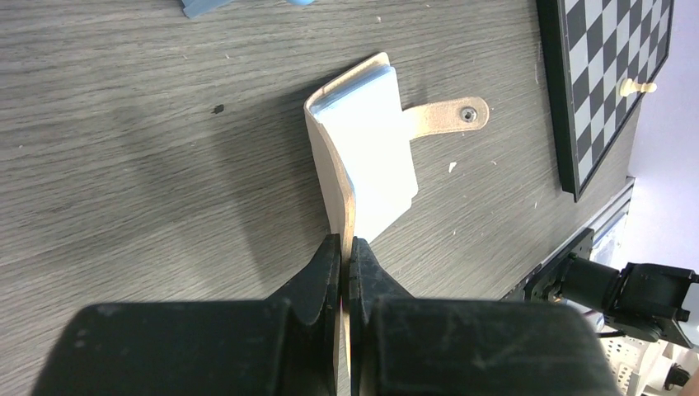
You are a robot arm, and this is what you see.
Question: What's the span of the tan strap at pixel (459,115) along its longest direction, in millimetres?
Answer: 51 mm.

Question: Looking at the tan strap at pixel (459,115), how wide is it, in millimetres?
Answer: 21 mm.

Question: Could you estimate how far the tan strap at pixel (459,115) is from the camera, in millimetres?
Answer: 237 mm.

